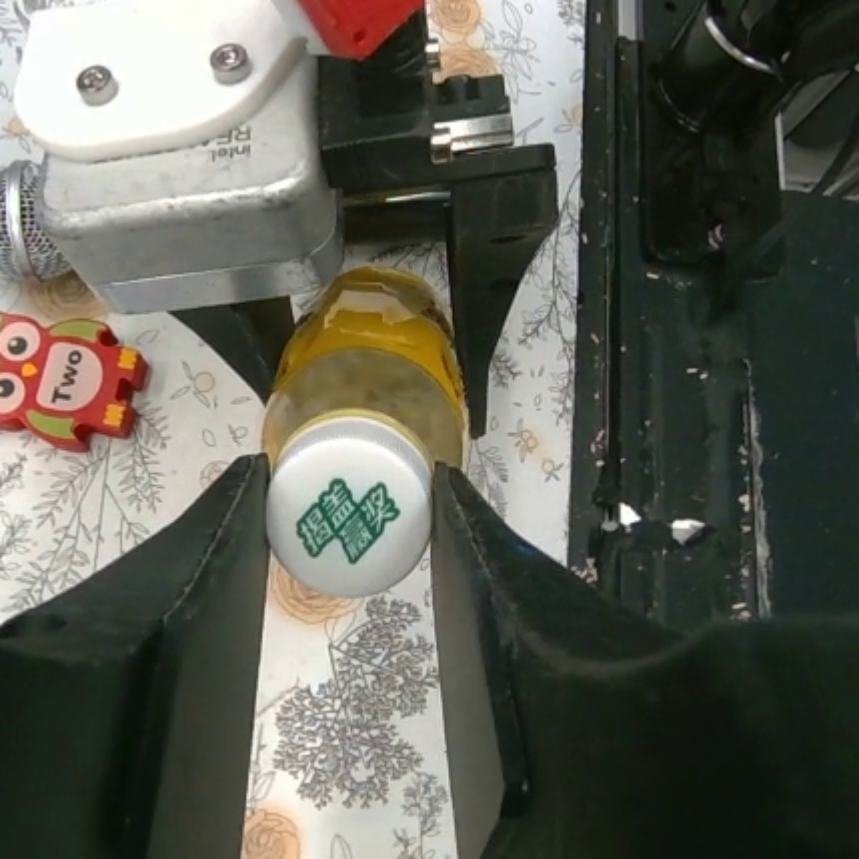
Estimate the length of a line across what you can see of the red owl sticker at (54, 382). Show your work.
Real span ≈ 5.0 cm
Edge pixels: (40, 436), (71, 322)
Span in pixels = √((71 − 40)² + (436 − 322)²) = 118 px
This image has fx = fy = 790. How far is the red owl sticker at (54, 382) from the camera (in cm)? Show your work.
Depth = focal length × real span ÷ span in pixels = 790 × 5.0 ÷ 118 = 33.5 cm
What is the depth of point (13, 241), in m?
0.317
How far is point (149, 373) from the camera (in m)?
0.351
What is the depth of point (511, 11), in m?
0.419
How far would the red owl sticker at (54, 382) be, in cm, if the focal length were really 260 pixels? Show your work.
Depth = focal length × real span ÷ span in pixels = 260 × 5.0 ÷ 118 = 11.0 cm
